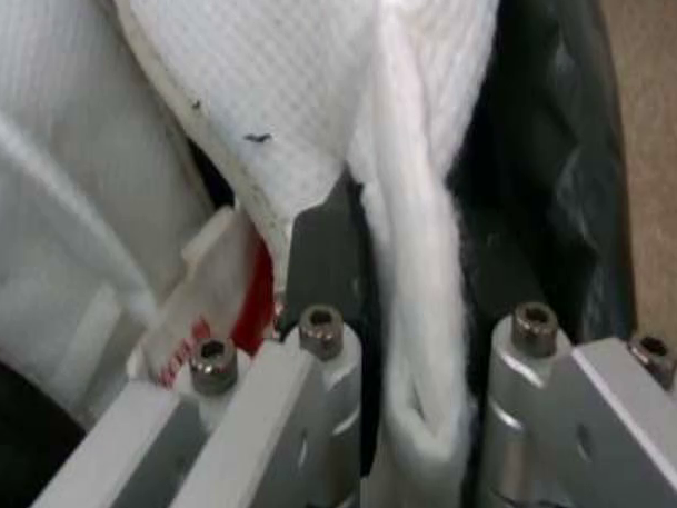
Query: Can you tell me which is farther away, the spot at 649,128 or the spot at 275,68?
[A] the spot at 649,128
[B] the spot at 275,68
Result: A
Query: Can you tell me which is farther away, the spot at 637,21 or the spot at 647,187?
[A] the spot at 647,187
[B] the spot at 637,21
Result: B
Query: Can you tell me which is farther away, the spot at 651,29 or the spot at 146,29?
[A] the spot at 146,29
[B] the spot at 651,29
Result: B
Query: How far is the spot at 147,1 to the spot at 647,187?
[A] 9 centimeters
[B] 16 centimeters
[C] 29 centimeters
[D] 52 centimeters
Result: D
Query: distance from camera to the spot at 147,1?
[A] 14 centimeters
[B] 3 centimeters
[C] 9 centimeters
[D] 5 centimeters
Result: A
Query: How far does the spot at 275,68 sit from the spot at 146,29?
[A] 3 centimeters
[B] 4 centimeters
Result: B
